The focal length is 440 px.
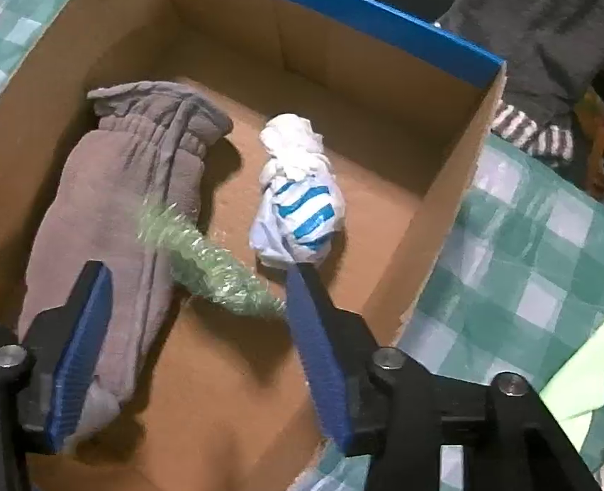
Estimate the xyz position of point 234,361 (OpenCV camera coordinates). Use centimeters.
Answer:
(-4.0, 7.5, 27.1)

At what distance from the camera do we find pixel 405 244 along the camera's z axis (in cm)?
25.1

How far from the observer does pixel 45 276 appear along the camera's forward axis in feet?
0.80

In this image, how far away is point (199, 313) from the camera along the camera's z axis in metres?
0.28

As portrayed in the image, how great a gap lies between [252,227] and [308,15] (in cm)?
12.4

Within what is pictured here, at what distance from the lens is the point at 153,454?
263mm

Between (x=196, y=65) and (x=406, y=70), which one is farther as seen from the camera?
(x=196, y=65)

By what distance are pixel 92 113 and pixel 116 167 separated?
2.63 inches

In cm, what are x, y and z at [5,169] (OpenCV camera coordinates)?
(-17.7, -4.1, 21.6)

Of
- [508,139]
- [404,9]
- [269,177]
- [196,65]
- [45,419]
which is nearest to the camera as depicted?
[45,419]

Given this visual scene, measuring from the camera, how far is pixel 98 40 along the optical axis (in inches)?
9.03

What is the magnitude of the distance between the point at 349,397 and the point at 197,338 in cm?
20.9

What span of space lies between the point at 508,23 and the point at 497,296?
0.40m

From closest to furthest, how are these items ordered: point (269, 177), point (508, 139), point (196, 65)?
point (269, 177) → point (196, 65) → point (508, 139)

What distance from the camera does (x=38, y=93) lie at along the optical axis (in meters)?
0.21

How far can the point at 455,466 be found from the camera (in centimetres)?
25.9

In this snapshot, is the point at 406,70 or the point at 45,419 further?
the point at 406,70

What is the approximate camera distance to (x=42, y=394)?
70 mm

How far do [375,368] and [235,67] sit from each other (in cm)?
26.4

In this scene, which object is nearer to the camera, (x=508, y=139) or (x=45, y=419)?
(x=45, y=419)

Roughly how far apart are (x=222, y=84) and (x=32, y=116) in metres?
0.14

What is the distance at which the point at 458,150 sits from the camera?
0.708ft

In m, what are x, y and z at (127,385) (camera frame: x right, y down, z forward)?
(-0.101, 0.090, 0.244)
